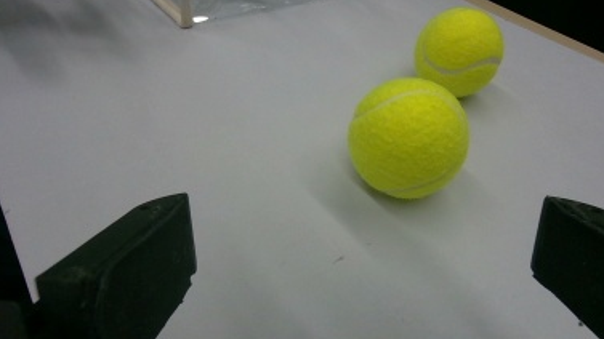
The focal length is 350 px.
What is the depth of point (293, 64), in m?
0.30
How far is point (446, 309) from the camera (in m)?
0.17
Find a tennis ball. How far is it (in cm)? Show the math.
Position in the image: (407, 133)
Edge pixels: (348, 138), (468, 138)
Size in the image = 468 - 348 = 120 px
Actual size ≈ 6.2 cm
Distance from the camera = focal length · actual size / size in the image = 350 · 6.2 / 120 = 18.1 cm
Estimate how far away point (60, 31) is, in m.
0.29
